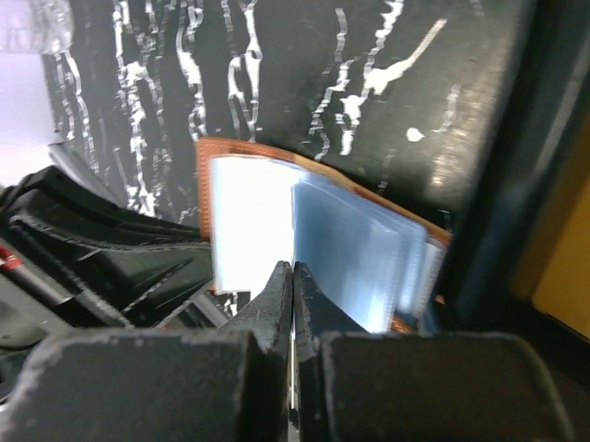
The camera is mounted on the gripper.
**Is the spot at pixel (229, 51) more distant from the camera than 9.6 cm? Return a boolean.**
true

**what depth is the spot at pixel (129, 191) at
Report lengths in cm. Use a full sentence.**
The camera is separated from the spot at pixel (129, 191) by 36.2 cm.

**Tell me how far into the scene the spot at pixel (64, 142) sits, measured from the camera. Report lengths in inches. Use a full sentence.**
The spot at pixel (64, 142) sits 18.5 in from the camera.

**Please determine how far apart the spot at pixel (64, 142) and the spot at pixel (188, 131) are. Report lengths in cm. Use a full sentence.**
Measured point to point, the spot at pixel (64, 142) and the spot at pixel (188, 131) are 32.2 cm apart.

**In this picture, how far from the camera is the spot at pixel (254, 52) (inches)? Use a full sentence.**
The camera is separated from the spot at pixel (254, 52) by 7.2 in.

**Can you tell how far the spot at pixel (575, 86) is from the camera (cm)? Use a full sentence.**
The z-distance from the camera to the spot at pixel (575, 86) is 10.1 cm.

